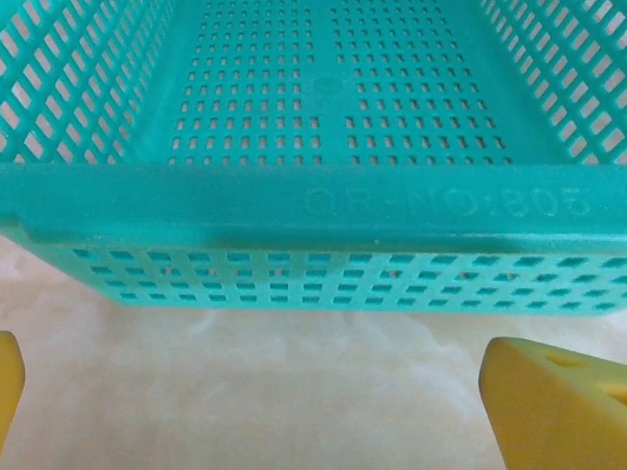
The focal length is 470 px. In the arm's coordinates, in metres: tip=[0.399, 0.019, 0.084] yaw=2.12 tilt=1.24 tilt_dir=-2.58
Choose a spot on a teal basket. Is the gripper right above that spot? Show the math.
Teal basket: at (210, 104)
Going straight down, the gripper lands at: (255, 460)
Gap right in the image ≈ -0.023 m
Gap up in the image ≈ 0.175 m
Image right, in the arm's axes = (cos(yaw), sin(yaw)) = (cos(2.12), sin(2.12)) = (-0.522, 0.853)
Image up, in the arm's axes = (-sin(yaw), cos(yaw)) = (-0.853, -0.522)
Move = gap right · image right + gap up · image up = -0.023 · (-0.522, 0.853) + 0.175 · (-0.853, -0.522) = (-0.137, -0.111) m
Goal = tip + move = (0.399, 0.019) + (-0.137, -0.111) = (0.262, -0.092) m
Distance to move = √((-0.137)² + (-0.111)²) = 0.176 m
Lined up (within 0.02 m)? 0.176 ≥ 0.02, so no
